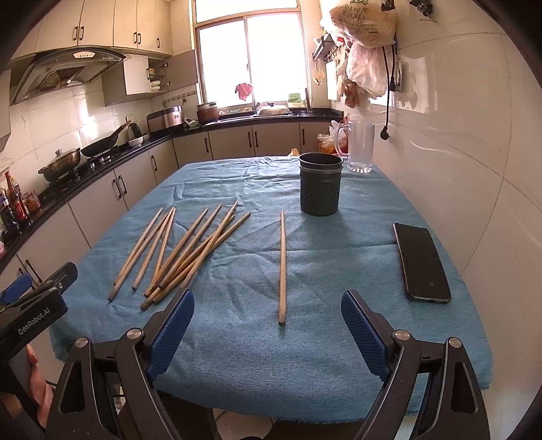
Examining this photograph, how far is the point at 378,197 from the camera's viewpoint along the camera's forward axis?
1.386 feet

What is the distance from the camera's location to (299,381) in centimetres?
15.1

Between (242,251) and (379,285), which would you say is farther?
(242,251)

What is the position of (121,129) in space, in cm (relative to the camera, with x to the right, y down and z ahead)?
(-96.0, -69.1, 98.7)

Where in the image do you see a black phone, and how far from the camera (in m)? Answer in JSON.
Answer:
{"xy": [421, 262], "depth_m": 0.238}

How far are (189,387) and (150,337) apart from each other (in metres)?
0.134

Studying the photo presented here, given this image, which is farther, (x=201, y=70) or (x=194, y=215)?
(x=201, y=70)

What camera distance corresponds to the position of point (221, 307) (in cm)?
22.9

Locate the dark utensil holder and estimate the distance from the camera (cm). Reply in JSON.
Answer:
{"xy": [319, 184], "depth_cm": 33.8}

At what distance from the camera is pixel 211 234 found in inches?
13.87

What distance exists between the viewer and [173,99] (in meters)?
1.783

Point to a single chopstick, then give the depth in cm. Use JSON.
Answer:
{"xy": [282, 267], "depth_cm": 26.9}

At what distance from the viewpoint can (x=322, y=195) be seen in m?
0.349

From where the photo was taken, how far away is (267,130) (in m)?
1.479

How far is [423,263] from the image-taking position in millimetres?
237

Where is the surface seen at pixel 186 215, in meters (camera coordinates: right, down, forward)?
(-0.170, -0.039, 0.416)

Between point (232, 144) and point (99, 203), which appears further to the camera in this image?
point (232, 144)

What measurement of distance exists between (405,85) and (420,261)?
2.020 feet

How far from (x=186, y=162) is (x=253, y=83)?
43.07 inches

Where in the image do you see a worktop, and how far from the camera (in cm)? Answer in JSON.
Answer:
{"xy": [237, 355], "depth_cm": 17.7}

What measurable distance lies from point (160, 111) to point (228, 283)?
5.961ft

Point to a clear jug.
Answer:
(360, 147)
